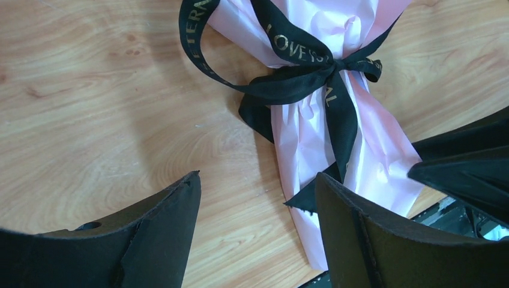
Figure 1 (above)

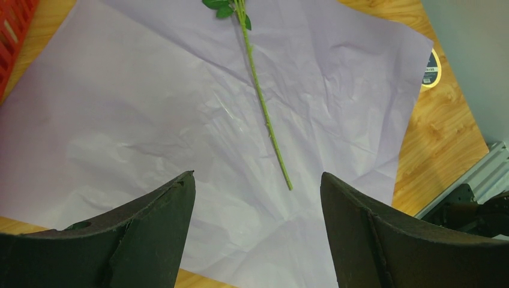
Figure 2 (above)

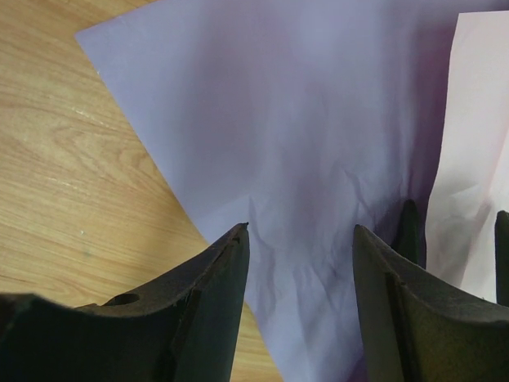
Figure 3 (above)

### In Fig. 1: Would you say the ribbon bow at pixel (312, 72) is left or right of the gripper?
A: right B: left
A: right

